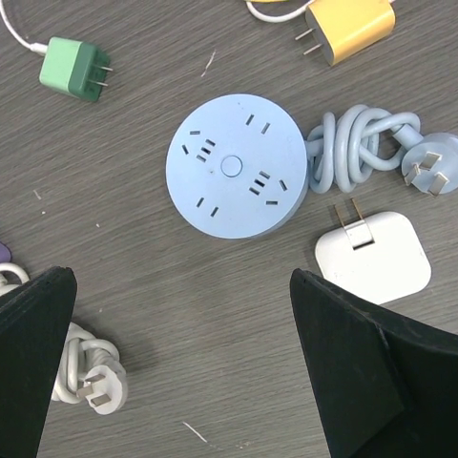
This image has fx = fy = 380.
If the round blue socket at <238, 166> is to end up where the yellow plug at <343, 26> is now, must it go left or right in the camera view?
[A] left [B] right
B
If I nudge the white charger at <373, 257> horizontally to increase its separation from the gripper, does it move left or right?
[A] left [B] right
B
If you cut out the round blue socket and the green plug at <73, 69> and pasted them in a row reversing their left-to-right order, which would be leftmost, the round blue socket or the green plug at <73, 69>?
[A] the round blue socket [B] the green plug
A
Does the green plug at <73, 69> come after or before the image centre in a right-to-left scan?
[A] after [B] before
A
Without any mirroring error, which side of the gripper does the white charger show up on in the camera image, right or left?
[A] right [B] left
A
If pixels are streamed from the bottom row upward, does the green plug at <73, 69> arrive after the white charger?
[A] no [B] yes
B
